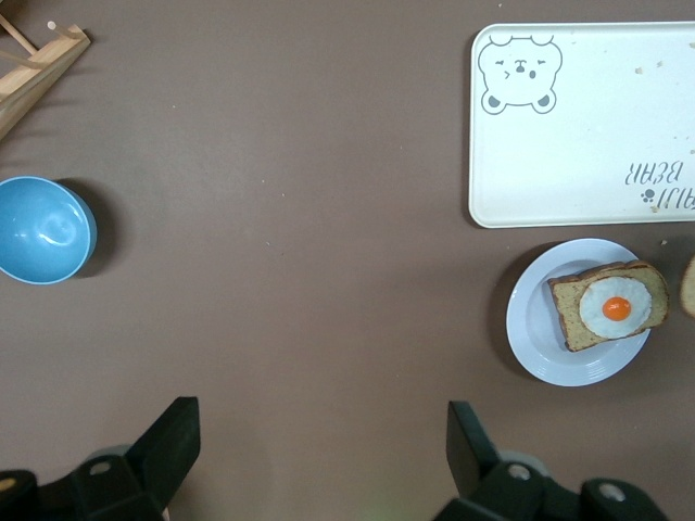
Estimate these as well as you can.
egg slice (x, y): x=610, y=307
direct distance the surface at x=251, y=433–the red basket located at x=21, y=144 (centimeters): no red basket visible
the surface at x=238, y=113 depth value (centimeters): 55.5
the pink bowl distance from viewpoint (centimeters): pink bowl not found
